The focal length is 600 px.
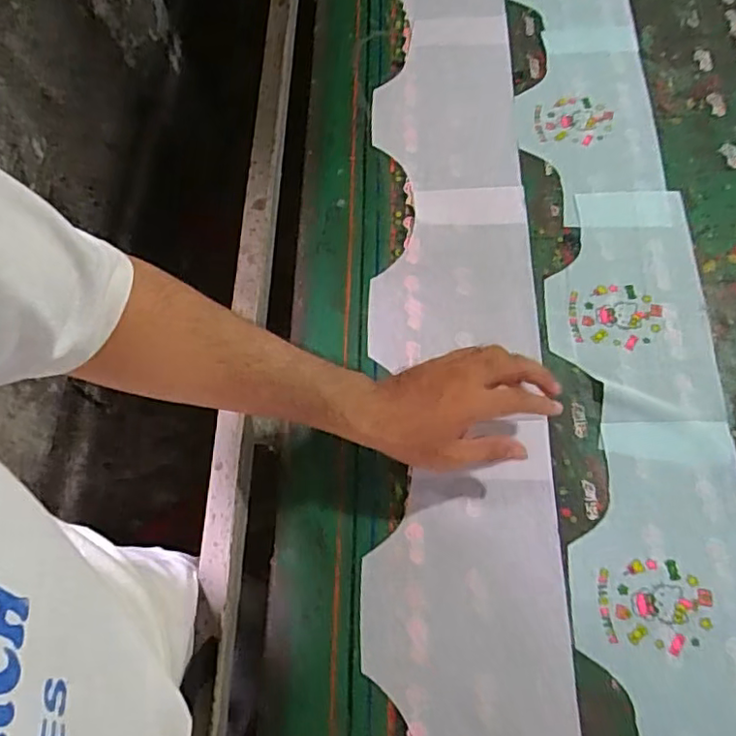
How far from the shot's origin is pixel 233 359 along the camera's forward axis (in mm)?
429

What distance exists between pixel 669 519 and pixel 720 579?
5.9cm

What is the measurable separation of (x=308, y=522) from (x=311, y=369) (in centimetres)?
15.7

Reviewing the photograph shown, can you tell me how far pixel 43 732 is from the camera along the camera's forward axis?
25.4 cm

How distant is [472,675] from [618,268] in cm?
41.8

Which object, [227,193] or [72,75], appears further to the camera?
[227,193]

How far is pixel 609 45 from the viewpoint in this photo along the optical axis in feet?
2.514

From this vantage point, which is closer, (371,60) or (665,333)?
(665,333)

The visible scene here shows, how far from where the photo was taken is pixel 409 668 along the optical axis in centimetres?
48.9

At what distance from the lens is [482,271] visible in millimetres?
635

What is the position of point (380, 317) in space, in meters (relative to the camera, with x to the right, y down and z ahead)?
(0.012, -0.052, 0.621)

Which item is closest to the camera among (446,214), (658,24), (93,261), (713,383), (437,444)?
(93,261)

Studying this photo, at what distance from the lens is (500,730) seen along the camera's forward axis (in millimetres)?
466

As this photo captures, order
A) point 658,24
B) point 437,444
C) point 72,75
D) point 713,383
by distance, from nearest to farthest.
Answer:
1. point 437,444
2. point 713,383
3. point 658,24
4. point 72,75

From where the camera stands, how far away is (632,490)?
541 mm

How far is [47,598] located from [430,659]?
0.319 m

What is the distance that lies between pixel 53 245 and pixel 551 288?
466 millimetres

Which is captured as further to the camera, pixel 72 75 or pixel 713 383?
pixel 72 75

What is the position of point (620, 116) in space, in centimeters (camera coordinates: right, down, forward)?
(30.4, -30.2, 72.8)

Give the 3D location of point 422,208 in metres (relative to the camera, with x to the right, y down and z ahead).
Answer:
(0.061, -0.178, 0.677)

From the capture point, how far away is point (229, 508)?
1.825 ft

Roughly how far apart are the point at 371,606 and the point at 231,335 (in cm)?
25.9

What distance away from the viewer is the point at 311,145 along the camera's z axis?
730 millimetres
